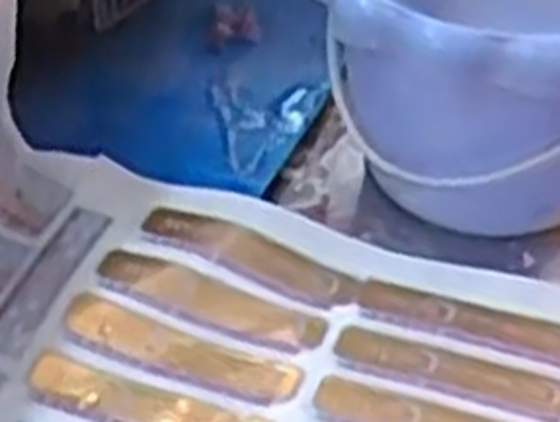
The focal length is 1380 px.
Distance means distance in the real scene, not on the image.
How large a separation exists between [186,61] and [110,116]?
6.5 cm

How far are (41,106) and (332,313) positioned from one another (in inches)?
6.40

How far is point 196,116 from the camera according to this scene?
2.099 feet

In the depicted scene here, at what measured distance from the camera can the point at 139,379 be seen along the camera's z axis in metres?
0.515

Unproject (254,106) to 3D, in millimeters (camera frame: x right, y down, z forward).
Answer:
(-12, -48, 642)

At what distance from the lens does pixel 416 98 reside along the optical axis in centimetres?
53.1

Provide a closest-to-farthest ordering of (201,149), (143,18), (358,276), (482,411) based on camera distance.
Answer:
(482,411) < (358,276) < (201,149) < (143,18)

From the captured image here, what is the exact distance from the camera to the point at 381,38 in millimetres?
512

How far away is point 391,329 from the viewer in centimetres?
54.2

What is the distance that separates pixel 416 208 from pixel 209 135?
102 mm

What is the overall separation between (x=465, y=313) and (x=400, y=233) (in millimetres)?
53

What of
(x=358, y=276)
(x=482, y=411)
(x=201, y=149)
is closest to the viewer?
(x=482, y=411)

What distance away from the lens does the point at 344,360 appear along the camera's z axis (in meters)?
0.526

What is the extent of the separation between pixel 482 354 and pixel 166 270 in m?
0.129

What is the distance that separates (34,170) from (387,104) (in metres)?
0.153

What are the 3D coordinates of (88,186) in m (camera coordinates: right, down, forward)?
(-0.081, -0.010, 0.587)

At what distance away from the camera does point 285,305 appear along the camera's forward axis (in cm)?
54.9

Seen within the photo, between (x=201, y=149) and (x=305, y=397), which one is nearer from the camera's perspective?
(x=305, y=397)

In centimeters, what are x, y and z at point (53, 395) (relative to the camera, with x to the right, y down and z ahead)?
(-8.3, 6.8, 50.6)

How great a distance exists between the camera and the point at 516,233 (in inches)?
23.10

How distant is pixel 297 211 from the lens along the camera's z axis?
595 mm

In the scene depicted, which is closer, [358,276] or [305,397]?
[305,397]

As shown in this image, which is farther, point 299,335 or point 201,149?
point 201,149
